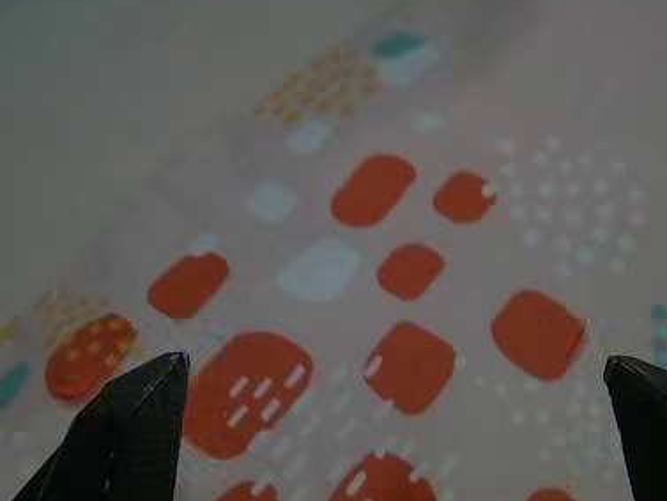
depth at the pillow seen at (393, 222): 28 cm
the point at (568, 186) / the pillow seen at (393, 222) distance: 7 cm
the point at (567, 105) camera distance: 31 cm
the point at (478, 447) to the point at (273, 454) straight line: 7 cm
